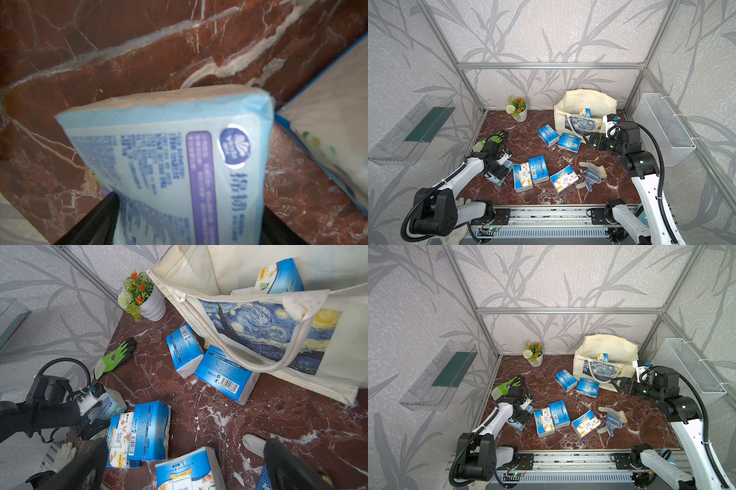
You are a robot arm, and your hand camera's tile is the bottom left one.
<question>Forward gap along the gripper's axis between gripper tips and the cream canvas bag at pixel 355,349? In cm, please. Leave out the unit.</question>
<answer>13.0</answer>
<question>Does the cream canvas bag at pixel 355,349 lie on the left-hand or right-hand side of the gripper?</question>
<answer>right</answer>
